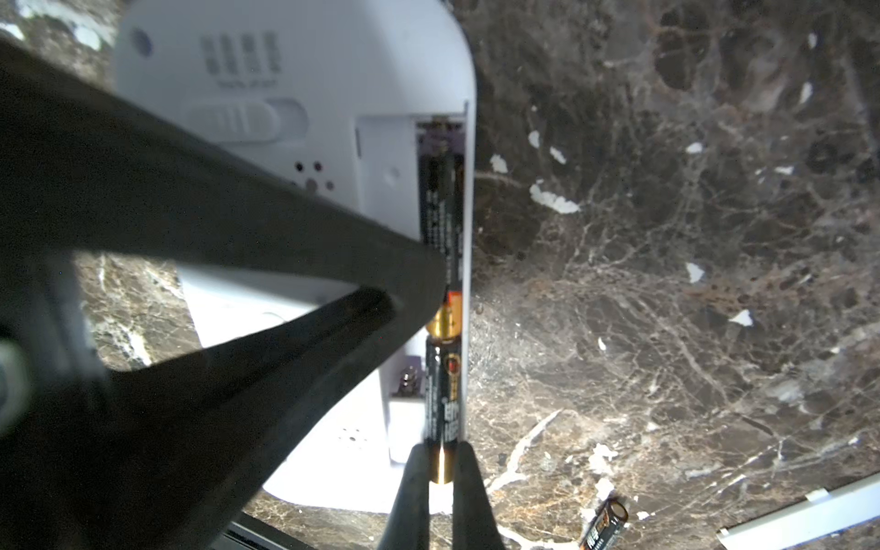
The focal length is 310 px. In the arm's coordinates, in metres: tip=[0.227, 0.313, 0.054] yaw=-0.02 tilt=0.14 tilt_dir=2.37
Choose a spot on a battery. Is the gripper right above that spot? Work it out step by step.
Battery: pixel (445, 394)
Going straight down, the gripper lands at: (448, 365)
Gap right in the image ≈ 0.002 m
Gap up in the image ≈ 0.023 m (measured parallel to the ground, though from here the point appears below the landing spot)
Image right, in the arm's axes = (cos(yaw), sin(yaw)) = (cos(-0.02), sin(-0.02)) = (1.000, -0.020)
Image up, in the arm's axes = (-sin(yaw), cos(yaw)) = (0.020, 1.000)
Move = gap right × image right + gap up × image up = 0.002 × (1.000, -0.020) + 0.023 × (0.020, 1.000) = (0.002, 0.023) m
Target = tip + move = (0.227, 0.313) + (0.002, 0.023) = (0.229, 0.336) m
Length of the move = √(0.002² + 0.023²) = 0.023 m
Lined up (within 0.02 m)? 0.023 ≥ 0.02, so no
